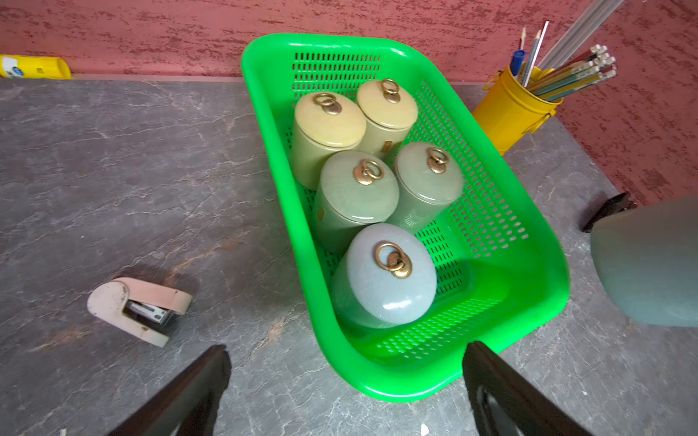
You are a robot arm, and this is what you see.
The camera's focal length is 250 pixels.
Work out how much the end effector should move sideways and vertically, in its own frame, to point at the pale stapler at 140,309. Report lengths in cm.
17.5 cm left, then 7.2 cm down
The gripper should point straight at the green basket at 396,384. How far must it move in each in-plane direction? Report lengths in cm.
3.3 cm right, then 7.6 cm down
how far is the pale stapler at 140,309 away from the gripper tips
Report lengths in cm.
About 20.9 cm
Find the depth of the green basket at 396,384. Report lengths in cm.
About 16.0 cm
